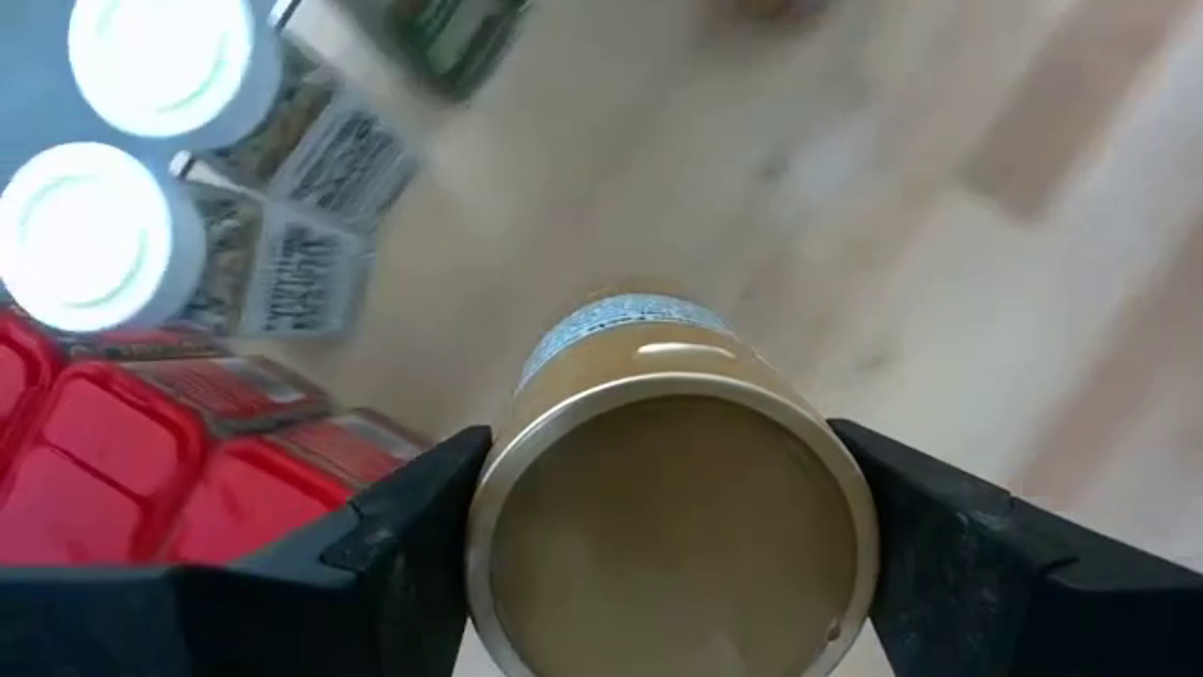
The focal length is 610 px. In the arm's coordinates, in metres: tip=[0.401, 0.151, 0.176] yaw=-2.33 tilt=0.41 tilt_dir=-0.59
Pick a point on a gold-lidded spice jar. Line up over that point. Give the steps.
Gold-lidded spice jar: pixel (670, 508)
Spot straight below the gripper: (661, 449)
Error right in the picture ≈ 0.001 m
Error up in the picture ≈ -0.005 m
Picture right, in the arm's axes = (cos(yaw), sin(yaw)) = (cos(-2.33), sin(-2.33)) = (-0.688, -0.725)
Picture up, in the arm's axes = (-sin(yaw), cos(yaw)) = (0.725, -0.688)
Move = error right · picture right + error up · picture up = 0.001 · (-0.688, -0.725) + (-0.005) · (0.725, -0.688) = (-0.004, 0.003) m
Goal = tip + move = (0.401, 0.151) + (-0.004, 0.003) = (0.397, 0.154) m
Distance to move = √((-0.004)² + 0.003²) = 0.005 m
Lined up before the move (within 0.02 m)? 0.005 < 0.02, so yes
